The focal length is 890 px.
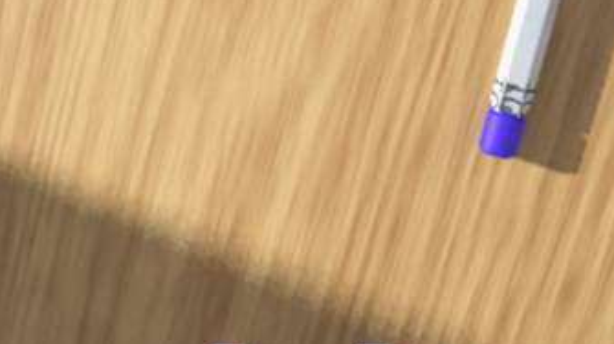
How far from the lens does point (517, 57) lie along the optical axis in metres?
0.195

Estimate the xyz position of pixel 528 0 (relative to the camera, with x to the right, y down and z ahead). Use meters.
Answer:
(0.049, -0.038, 0.192)

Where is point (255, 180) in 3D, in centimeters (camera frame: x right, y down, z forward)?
(-1.3, 0.2, 22.6)

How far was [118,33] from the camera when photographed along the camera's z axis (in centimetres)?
22.7

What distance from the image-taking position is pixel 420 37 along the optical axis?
8.19 inches

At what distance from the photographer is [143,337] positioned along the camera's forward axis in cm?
24.4

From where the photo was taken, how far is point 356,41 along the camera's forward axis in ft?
0.696

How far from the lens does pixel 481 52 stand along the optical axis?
205 millimetres

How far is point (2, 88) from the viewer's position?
9.37 inches

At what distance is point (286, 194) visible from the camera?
225mm

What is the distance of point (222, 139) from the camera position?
226mm
